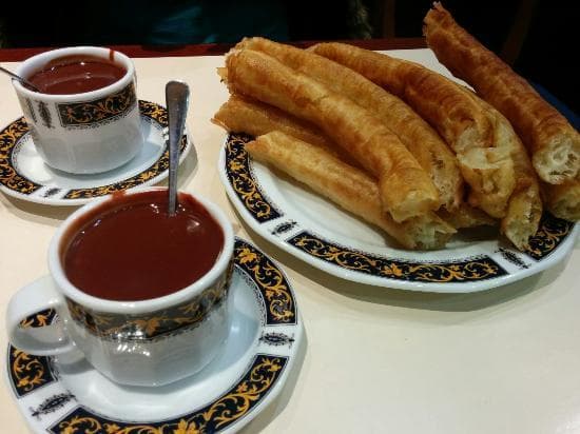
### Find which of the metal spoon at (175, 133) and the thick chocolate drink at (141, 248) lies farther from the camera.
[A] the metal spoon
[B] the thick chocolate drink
[A]

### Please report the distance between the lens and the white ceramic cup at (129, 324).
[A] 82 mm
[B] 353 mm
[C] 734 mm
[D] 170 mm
[B]

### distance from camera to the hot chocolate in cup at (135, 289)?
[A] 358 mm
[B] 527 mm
[A]

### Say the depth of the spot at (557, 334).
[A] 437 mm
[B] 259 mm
[A]

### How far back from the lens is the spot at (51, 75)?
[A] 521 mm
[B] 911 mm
[A]

